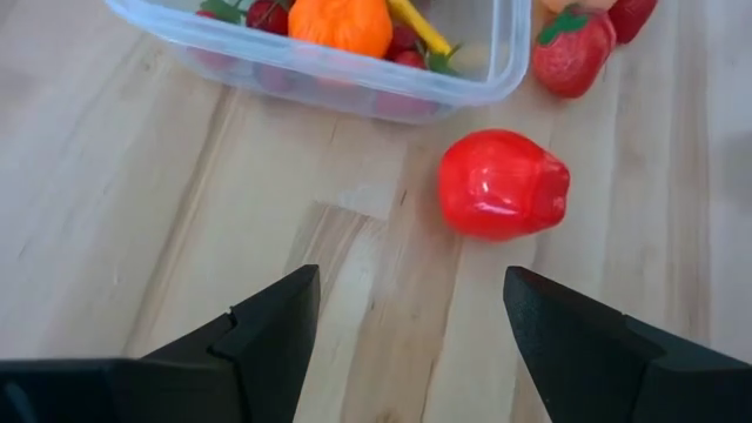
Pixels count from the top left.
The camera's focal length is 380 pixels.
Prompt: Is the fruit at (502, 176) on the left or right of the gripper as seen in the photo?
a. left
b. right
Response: b. right

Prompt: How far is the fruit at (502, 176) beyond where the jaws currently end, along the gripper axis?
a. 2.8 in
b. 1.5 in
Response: a. 2.8 in

